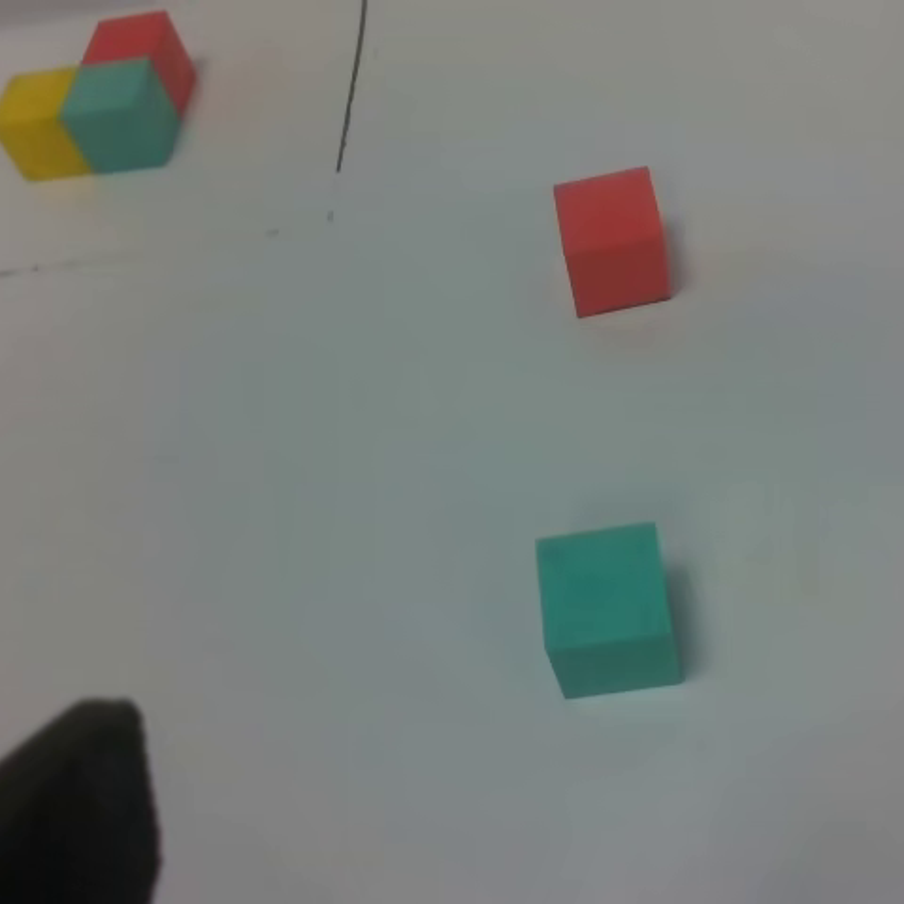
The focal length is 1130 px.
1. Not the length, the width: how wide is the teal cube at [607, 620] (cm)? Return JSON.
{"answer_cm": 3.9}
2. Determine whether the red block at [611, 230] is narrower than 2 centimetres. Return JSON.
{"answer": false}
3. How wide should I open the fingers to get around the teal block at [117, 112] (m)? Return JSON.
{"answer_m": 0.056}
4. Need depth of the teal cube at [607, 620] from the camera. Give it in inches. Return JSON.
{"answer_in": 13.6}
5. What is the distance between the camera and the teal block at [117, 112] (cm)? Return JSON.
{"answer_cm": 56.5}
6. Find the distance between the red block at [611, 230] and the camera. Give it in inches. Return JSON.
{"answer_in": 17.7}
